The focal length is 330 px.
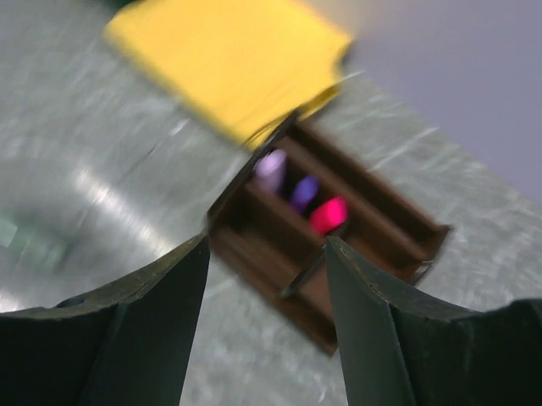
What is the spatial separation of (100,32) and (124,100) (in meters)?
0.125

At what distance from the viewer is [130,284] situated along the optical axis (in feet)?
0.292

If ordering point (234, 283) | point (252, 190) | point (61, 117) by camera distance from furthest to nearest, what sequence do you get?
point (61, 117), point (234, 283), point (252, 190)

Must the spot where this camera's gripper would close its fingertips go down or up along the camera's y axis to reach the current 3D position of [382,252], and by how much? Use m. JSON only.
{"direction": "down", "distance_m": 0.032}

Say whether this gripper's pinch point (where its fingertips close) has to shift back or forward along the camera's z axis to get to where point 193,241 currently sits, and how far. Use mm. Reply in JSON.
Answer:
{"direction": "back", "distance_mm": 19}

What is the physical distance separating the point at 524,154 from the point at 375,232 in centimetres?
32.9

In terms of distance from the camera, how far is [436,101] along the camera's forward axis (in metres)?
0.506

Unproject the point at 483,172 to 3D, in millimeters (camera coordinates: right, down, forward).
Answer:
(324, -44, 518)

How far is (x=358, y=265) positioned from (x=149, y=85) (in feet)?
1.467

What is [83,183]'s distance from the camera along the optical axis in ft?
1.280

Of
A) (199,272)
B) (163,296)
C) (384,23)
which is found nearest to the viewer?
(163,296)

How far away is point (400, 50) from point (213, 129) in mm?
297

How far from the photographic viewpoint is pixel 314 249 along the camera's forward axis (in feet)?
1.019

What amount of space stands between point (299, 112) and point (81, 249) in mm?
276

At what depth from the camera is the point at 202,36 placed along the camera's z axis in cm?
46.9

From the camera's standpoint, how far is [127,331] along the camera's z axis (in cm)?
7.1

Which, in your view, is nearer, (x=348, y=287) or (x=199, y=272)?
(x=348, y=287)

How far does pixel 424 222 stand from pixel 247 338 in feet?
0.722

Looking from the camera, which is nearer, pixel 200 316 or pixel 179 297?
pixel 179 297

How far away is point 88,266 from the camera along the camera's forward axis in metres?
0.357

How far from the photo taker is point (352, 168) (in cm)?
31.6

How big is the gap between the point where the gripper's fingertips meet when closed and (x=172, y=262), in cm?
5.2

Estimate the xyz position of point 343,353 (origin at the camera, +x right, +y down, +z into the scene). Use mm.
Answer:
(21, 48, 105)

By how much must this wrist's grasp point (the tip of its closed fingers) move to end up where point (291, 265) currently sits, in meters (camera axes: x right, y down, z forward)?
(0.022, 0.055, 0.232)

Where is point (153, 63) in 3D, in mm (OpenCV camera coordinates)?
(-164, -183, 438)

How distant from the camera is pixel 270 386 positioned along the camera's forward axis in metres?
0.348

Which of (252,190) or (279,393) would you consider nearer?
(252,190)
